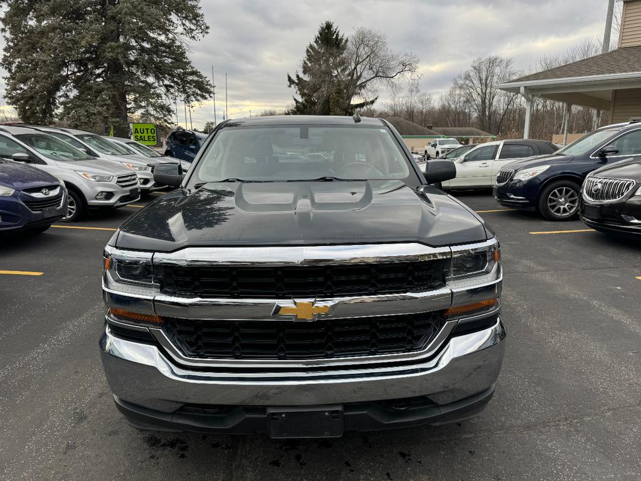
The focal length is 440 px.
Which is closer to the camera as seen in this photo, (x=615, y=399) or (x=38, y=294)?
(x=615, y=399)

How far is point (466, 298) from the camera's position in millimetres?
1961

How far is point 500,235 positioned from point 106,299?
23.0 ft

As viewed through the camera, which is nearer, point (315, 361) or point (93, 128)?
point (315, 361)

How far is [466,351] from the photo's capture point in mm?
1966

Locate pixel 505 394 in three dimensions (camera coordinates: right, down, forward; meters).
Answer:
(1.22, 1.01, 2.91)

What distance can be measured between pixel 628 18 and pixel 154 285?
2309 centimetres

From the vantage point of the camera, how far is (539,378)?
3104mm

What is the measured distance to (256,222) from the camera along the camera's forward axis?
2.03 meters

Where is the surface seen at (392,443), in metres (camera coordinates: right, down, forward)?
(0.40, 1.12, 2.44)

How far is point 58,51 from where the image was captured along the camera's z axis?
23.6 m

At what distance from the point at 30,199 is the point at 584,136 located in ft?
33.1

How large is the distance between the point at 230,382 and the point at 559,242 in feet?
22.3

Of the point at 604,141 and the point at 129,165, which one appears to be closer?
the point at 604,141

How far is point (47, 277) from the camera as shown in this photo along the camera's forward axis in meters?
5.41

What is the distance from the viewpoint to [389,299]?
6.13ft

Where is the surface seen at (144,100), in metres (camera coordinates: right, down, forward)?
(-9.83, -7.81, 24.67)

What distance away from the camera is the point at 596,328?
3920 millimetres

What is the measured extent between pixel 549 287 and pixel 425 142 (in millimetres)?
51342

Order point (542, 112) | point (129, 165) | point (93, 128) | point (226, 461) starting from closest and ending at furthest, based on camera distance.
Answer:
point (226, 461)
point (129, 165)
point (93, 128)
point (542, 112)

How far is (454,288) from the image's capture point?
6.39 feet

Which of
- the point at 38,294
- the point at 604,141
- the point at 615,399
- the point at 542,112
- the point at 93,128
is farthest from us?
the point at 542,112

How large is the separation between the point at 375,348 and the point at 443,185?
12307 millimetres
